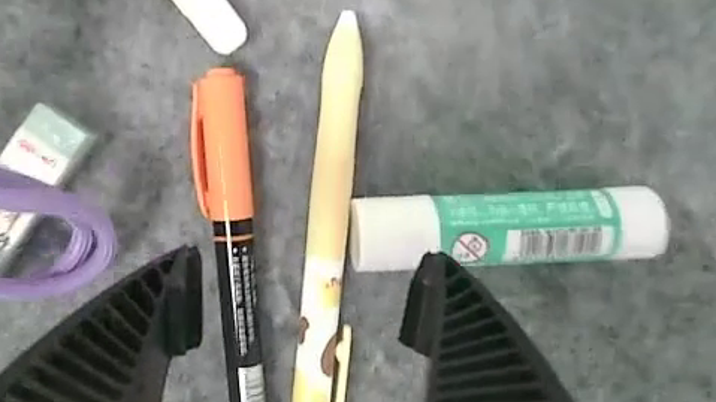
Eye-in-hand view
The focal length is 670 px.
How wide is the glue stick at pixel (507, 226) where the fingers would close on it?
1.9 centimeters

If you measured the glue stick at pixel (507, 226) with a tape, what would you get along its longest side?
8.4 centimeters

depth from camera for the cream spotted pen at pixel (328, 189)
18.5 centimeters

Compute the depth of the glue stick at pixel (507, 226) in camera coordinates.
17.7 centimeters

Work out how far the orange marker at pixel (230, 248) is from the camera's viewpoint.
18.4 centimeters

